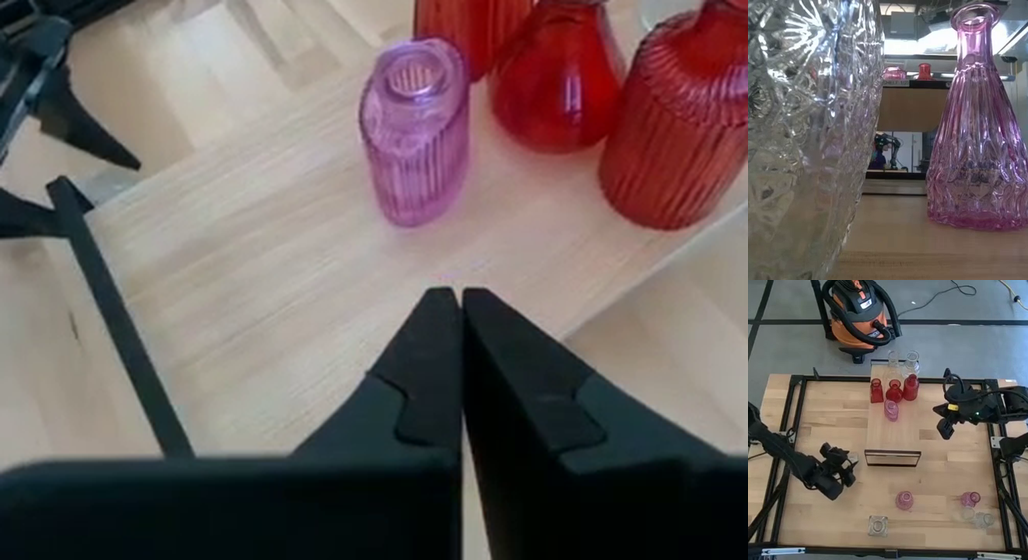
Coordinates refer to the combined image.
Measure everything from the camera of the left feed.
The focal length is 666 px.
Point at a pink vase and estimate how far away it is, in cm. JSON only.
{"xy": [415, 130], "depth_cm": 28.2}
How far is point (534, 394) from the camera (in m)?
0.070
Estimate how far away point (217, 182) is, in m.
0.358
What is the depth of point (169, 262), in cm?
33.7
